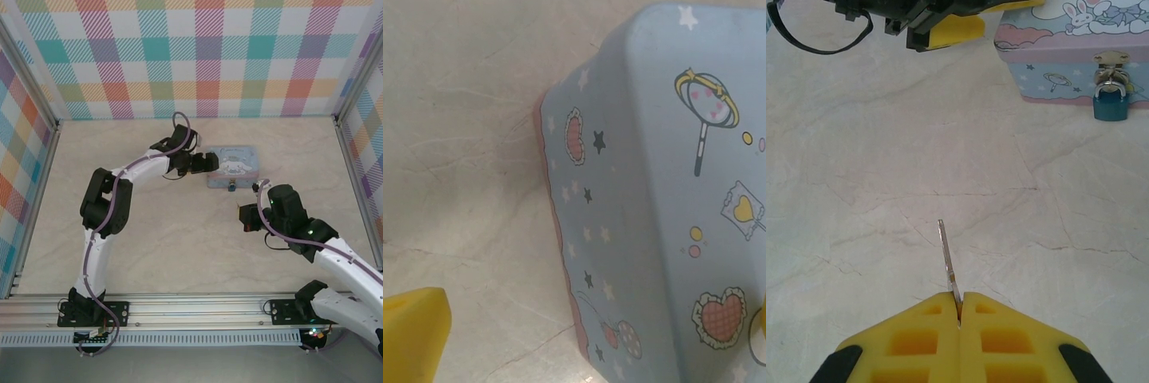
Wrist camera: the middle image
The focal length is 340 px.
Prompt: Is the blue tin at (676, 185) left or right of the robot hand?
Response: right

